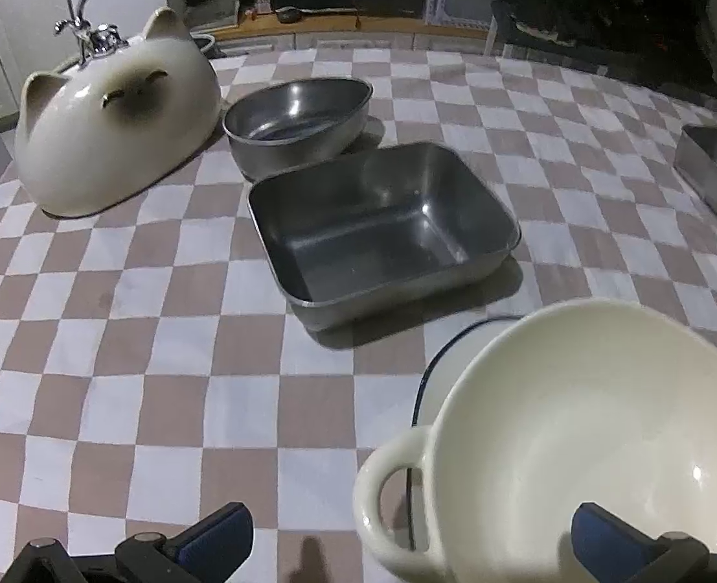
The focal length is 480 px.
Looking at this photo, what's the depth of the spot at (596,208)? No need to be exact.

It's about 33 centimetres away.

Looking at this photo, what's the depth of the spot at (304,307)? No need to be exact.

It's about 22 centimetres away.

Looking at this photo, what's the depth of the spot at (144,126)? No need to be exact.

It's about 31 centimetres away.

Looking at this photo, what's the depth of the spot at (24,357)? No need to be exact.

It's about 25 centimetres away.

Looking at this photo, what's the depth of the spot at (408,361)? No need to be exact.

It's about 25 centimetres away.

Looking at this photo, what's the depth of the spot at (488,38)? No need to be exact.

It's about 170 centimetres away.

